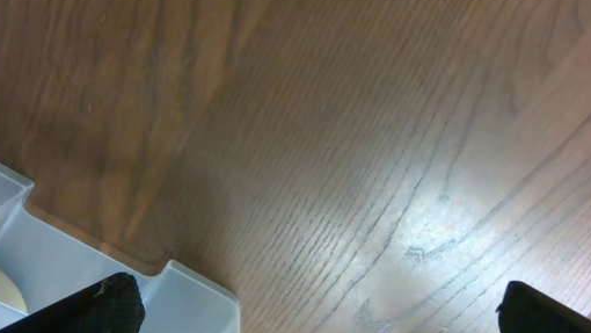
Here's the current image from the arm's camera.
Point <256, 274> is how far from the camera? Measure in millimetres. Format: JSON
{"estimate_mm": 285}
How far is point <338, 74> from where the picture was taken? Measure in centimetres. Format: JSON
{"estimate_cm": 24.1}
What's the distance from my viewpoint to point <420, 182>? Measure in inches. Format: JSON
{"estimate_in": 10.5}
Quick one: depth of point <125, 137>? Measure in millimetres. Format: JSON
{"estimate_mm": 249}
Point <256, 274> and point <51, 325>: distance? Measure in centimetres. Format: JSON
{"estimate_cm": 22.4}
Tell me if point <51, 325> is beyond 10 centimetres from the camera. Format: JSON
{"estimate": false}
